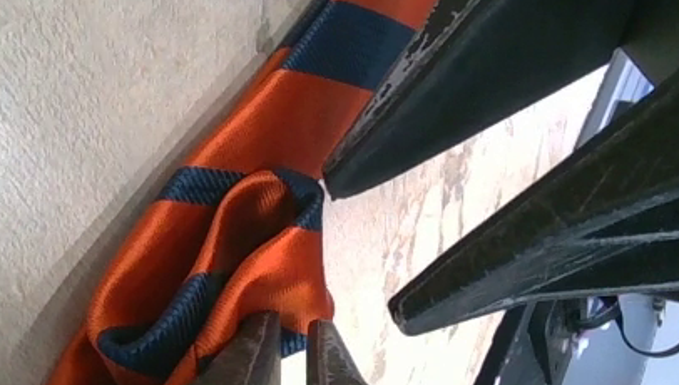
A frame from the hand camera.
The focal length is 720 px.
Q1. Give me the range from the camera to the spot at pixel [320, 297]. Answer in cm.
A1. Around 15.1 cm.

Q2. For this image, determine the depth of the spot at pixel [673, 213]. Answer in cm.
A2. Around 12.4 cm.

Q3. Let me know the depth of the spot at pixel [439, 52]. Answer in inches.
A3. Around 5.5 in.

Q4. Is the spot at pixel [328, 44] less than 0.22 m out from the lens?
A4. Yes.

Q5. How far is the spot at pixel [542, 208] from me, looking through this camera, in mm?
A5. Around 120 mm.

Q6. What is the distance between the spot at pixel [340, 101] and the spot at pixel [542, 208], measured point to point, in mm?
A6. Around 66 mm.

